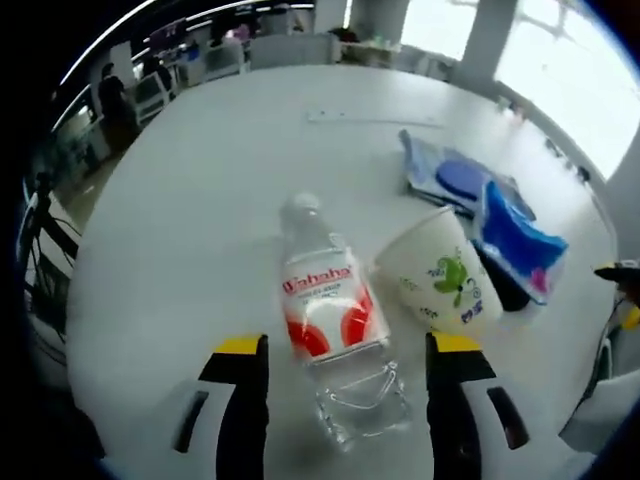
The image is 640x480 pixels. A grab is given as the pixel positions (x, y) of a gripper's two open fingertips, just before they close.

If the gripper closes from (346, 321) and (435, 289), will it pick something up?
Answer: No

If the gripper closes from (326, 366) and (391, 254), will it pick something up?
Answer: No

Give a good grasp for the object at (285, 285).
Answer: [[266, 287], [364, 263]]

